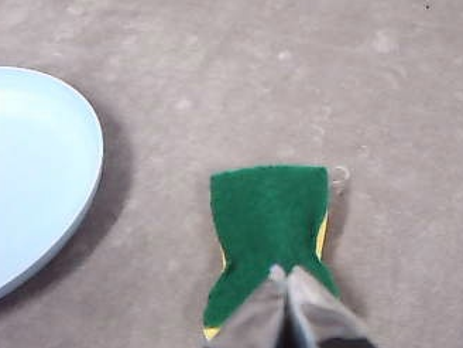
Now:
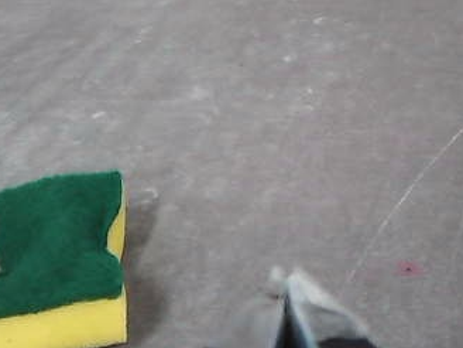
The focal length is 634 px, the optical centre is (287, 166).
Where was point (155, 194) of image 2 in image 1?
[347, 174]
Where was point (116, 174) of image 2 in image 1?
[322, 171]
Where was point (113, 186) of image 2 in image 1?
[320, 184]
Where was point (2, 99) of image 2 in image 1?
[187, 16]
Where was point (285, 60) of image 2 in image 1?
out of view
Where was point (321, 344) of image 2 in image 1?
on the gripper
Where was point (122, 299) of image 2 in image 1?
hidden
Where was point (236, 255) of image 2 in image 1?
[428, 267]
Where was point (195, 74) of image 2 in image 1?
[379, 13]
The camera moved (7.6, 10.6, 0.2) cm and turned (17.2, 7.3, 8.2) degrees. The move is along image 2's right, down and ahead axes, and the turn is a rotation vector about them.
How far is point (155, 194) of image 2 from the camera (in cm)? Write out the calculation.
Same point in image 1: (347, 174)
Lens distortion: small
Corrected for the turn = (347, 174) rotated by (-17.2, -7.3, -8.2) degrees = (281, 367)
Shift in y = 367 - 194 = 173 px
Pixels from centre = 367 - 166 = 201 px
Depth = (focal length × move down - pixels from centre × move ahead) / shift = (634 × 10.6 - 201 × 0.2) / 173 = (6720.4 - 40.2) / 173 = 6680.2 / 173 = 38.6 cm
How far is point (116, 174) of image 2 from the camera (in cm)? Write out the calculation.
Same point in image 1: (322, 171)
Lens distortion: small
Corrected for the turn = (322, 171) rotated by (-17.2, -7.3, -8.2) degrees = (255, 368)
Shift in y = 368 - 174 = 194 px
Pixels from centre = 368 - 166 = 202 px
Depth = (focal length × move down - pixels from centre × move ahead) / shift = (634 × 10.6 - 202 × 0.2) / 194 = (6720.4 - 40.4) / 194 = 6680 / 194 = 34.4 cm
